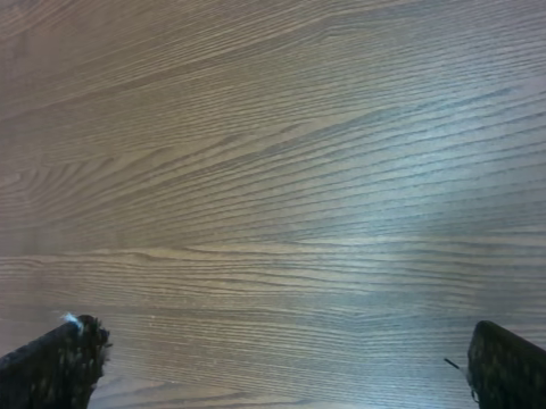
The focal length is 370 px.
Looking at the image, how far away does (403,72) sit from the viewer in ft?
1.100

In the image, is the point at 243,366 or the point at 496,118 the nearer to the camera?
the point at 496,118

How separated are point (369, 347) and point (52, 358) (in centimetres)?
32.3

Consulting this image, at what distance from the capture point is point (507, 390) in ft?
0.253

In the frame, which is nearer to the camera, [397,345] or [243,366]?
[397,345]

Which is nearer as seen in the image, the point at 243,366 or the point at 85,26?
the point at 243,366

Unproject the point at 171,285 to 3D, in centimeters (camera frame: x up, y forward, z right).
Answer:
(-9.7, 44.8, -12.1)

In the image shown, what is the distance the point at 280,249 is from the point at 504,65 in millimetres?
265

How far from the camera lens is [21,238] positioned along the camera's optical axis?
56.3cm

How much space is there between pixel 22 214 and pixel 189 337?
1.088 ft

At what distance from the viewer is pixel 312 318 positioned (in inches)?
14.70

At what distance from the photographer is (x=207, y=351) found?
426 mm

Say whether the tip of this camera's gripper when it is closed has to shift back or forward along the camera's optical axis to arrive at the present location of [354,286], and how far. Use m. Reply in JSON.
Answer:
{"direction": "forward", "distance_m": 0.260}

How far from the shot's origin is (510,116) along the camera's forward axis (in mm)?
299

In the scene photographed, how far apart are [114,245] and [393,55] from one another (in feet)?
1.307

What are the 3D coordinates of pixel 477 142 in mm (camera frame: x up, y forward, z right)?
(54, 309, 177)

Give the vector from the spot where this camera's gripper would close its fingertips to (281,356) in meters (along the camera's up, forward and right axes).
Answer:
(-0.125, 0.293, 0.004)

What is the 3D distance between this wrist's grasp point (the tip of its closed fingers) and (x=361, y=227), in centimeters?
27.0

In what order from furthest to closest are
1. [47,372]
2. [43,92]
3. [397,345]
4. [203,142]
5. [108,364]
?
[43,92], [108,364], [203,142], [397,345], [47,372]

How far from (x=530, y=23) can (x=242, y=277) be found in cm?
35.7

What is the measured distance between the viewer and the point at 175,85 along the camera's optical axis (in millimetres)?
444

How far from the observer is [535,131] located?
0.291 meters

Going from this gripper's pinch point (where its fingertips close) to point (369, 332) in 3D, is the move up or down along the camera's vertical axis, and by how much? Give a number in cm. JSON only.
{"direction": "down", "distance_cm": 8.8}

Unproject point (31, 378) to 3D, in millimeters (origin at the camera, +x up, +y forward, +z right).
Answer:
(-32, 70, -44)

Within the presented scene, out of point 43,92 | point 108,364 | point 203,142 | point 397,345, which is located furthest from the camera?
point 43,92

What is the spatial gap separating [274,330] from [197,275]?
110 millimetres

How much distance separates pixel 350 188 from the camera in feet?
1.169
